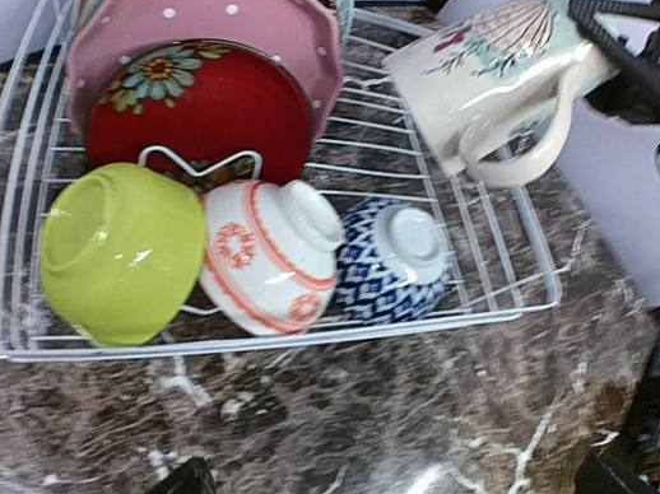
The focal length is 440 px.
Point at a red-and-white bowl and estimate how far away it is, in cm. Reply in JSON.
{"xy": [272, 257], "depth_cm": 23.3}
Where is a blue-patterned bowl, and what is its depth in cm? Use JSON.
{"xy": [398, 257], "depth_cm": 32.2}
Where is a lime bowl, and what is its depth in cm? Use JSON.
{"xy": [116, 252], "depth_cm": 18.5}
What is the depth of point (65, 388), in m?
0.230
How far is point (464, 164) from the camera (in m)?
0.260
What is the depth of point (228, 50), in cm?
22.7
